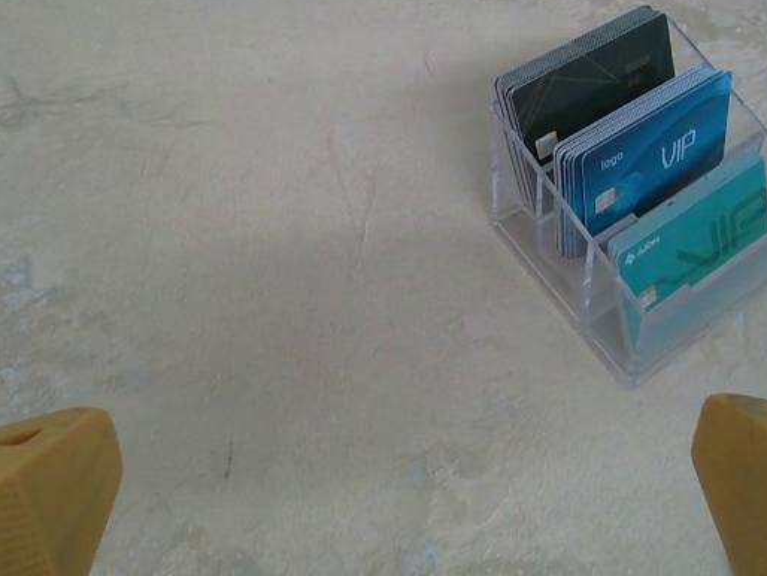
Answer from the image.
What horizontal-and-vertical displacement aligns the gripper with the black cards near (596, 84)? (Unit: m)

0.081m right, then 0.015m up

fingertips to the teal-green cards near (700, 240), forward component along the gripper's pointing direction only? (Unit: m)

~0.139m

the depth at the blue cards near (655, 158)? (Unit: m)

~0.241m

